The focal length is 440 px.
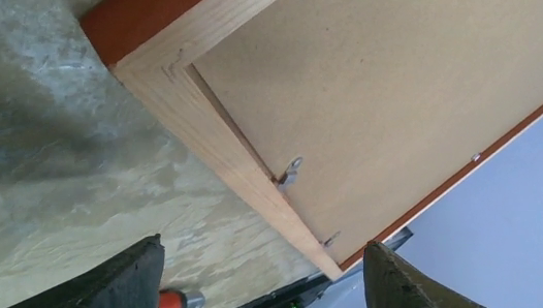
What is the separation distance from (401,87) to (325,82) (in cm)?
6.3

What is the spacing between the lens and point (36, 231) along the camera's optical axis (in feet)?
0.505

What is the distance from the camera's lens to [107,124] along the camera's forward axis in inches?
5.36

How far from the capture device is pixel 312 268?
46.3 cm

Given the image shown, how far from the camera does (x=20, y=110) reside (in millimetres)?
115

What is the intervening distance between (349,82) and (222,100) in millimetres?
64

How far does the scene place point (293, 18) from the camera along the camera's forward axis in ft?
0.446

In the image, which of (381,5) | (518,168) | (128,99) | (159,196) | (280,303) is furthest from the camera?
(518,168)

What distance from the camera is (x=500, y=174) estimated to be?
60.3cm

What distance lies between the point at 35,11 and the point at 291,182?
0.483 ft

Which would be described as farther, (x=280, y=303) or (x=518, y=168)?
(x=518, y=168)

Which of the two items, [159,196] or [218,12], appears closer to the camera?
[218,12]

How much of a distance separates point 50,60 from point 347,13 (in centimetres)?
9.2

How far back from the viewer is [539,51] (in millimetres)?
320

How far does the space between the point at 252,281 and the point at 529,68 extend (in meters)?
0.277

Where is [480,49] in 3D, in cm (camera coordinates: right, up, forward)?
(11.7, 5.8, 24.5)

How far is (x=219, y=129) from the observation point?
0.136 meters

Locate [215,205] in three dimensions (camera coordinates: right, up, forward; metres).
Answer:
(-0.027, -0.025, 0.218)

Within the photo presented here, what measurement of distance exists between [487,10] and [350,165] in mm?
109

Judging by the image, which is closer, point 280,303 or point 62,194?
point 62,194

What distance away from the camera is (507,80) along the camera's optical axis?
324 millimetres

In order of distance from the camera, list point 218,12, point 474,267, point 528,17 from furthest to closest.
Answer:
point 474,267
point 528,17
point 218,12

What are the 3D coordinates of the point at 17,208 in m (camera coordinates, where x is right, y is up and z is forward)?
(-0.079, -0.017, 0.140)
